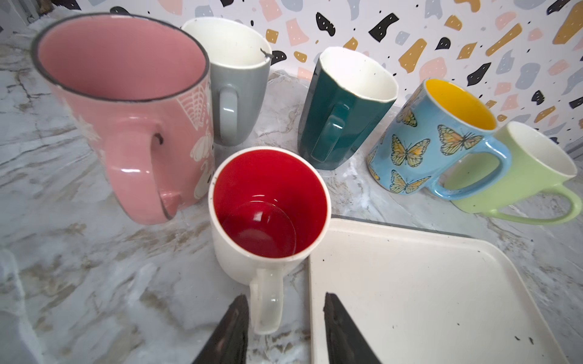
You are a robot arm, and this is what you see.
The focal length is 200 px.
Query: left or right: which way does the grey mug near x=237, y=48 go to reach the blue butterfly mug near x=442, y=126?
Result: right
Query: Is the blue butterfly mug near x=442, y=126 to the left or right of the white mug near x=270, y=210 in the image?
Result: right
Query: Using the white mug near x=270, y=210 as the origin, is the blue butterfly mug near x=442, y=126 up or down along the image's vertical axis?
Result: up
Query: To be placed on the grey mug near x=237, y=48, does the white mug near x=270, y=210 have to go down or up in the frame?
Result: up
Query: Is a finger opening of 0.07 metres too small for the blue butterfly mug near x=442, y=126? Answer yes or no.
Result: yes
